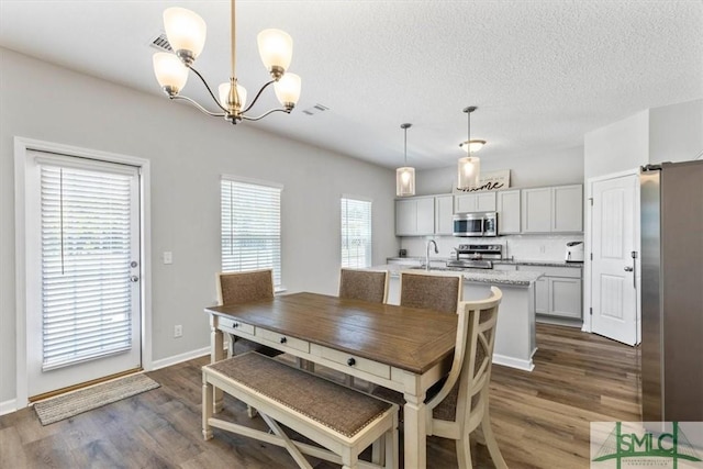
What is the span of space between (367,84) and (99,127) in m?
2.42

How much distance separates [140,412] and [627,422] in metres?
3.49

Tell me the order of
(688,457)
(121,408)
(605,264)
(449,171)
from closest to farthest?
1. (688,457)
2. (121,408)
3. (605,264)
4. (449,171)

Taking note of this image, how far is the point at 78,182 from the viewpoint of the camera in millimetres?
2713

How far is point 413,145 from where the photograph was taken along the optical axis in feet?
16.1

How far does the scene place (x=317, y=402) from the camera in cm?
157

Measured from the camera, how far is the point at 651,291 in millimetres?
2025

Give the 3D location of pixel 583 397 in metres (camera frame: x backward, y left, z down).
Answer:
(-2.55, -1.87, 1.31)

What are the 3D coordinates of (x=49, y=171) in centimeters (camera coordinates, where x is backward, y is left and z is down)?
(-258, 245, -51)

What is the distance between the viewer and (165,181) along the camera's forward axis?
3215 mm

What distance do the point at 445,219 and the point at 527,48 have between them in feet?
12.9

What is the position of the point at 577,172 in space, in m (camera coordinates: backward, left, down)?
(-5.02, -3.58, -0.97)

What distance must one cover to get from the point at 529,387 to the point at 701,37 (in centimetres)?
289

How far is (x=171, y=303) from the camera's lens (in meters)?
3.25

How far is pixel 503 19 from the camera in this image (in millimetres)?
2047

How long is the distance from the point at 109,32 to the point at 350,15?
1653 mm

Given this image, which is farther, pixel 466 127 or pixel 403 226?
pixel 403 226

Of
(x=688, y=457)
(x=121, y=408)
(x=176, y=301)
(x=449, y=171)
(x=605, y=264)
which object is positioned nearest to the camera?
(x=688, y=457)

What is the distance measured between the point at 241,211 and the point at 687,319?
399cm

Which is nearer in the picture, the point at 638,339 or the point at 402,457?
the point at 402,457

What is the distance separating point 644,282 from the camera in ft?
6.94

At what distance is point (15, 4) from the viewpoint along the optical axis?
191 cm

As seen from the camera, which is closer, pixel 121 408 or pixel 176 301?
pixel 121 408
